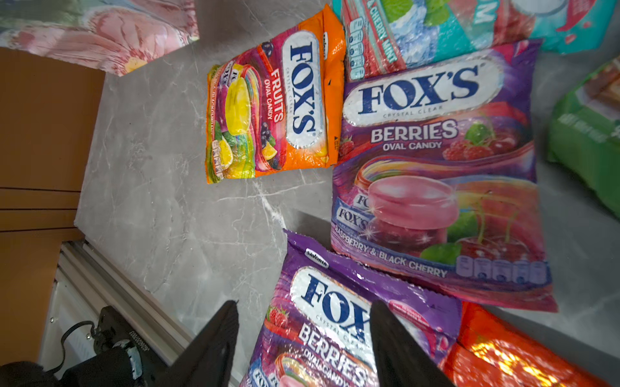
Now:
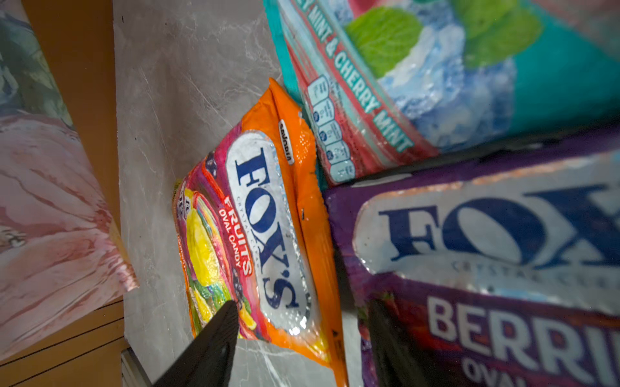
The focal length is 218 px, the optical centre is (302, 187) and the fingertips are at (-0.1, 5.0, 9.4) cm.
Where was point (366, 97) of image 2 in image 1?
[381, 32]
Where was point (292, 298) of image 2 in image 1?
[312, 126]
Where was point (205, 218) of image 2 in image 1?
[250, 84]
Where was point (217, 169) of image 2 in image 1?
[273, 50]
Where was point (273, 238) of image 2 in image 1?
[308, 93]
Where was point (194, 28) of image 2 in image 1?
out of view
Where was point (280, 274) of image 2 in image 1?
[308, 112]
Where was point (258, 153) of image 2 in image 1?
[308, 44]
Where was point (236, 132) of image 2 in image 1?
[294, 30]
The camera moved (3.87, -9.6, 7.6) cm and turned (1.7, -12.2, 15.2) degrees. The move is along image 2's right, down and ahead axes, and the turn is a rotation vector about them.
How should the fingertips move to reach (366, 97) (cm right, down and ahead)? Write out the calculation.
Same point in image 1: (381, 32)
Lens distortion: small, but non-square pixels can throw off triangulation
Depth by eye ≈ 7.9 cm
Right of the camera ≈ 2.3 cm
Down from the camera ≈ -3.0 cm
Offset = (right, down, depth) - fingertips = (2.3, -3.0, 7.9) - (-0.1, 5.0, 9.4) = (2.4, -8.0, -1.5) cm
Between the fingers? no
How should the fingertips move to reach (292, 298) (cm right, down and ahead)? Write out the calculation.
Same point in image 1: (312, 126)
Lens distortion: small, but non-square pixels can throw off triangulation
Depth by eye ≈ 10.0 cm
Right of the camera ≈ -0.5 cm
Down from the camera ≈ 4.8 cm
Offset = (right, down, depth) - fingertips = (-0.5, 4.8, 10.0) - (-0.1, 5.0, 9.4) = (-0.4, -0.2, 0.6) cm
Between the fingers? maybe
